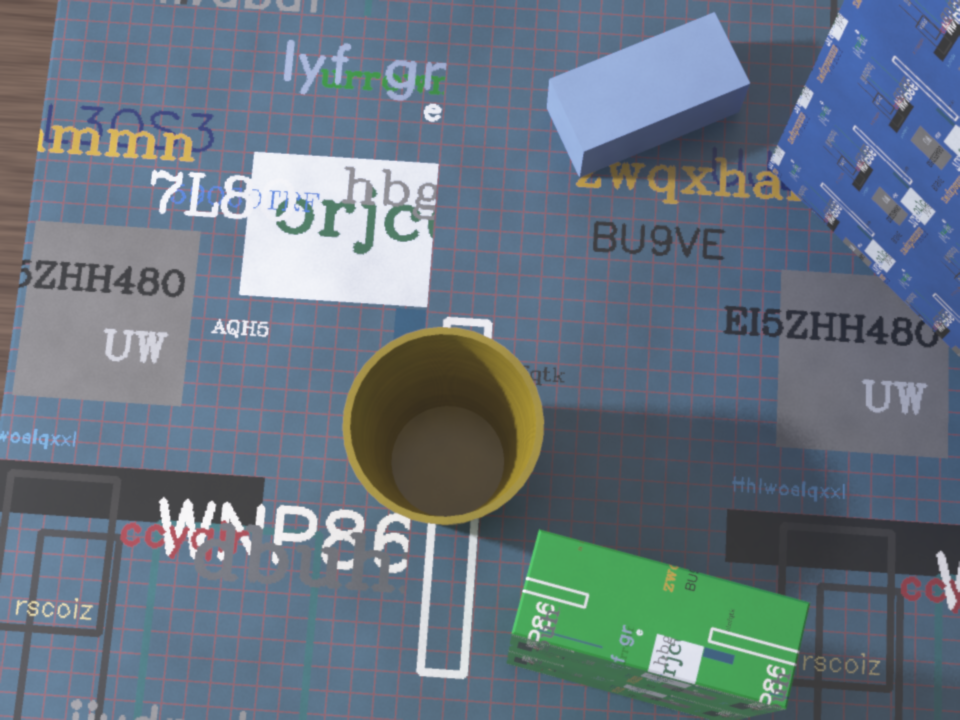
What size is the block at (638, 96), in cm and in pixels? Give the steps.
Physical size ≈ 8.6 cm
Edge pixels: (558, 130), (736, 57)
Apparent size = √((736 - 558)² + (130 - 57)²) = 192 px
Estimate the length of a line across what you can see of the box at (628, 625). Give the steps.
Physical size ≈ 9.5 cm
Edge pixels: (521, 596), (794, 670)
Apparent size = √((794 - 521)² + (670 - 596)²) = 283 px
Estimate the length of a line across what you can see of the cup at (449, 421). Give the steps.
Physical size ≈ 7.9 cm
Edge pixels: (354, 469), (532, 380)
Apparent size = √((532 - 354)² + (469 - 380)²) = 199 px
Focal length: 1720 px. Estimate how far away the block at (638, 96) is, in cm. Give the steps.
Distance from the camera = focal length · physical size / apparent size = 1720 · 8.6 / 192 = 77.0 cm
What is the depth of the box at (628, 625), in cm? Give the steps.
Distance from the camera = focal length · physical size / apparent size = 1720 · 9.5 / 283 = 57.7 cm
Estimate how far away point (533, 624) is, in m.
0.583
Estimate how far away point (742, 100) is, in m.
0.786
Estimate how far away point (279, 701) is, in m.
0.739
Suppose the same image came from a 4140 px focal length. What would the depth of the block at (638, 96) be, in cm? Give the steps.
Distance from the camera = focal length · physical size / apparent size = 4140 · 8.6 / 192 = 185.4 cm
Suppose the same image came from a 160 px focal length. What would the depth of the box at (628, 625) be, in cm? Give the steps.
Distance from the camera = focal length · physical size / apparent size = 160 · 9.5 / 283 = 5.4 cm
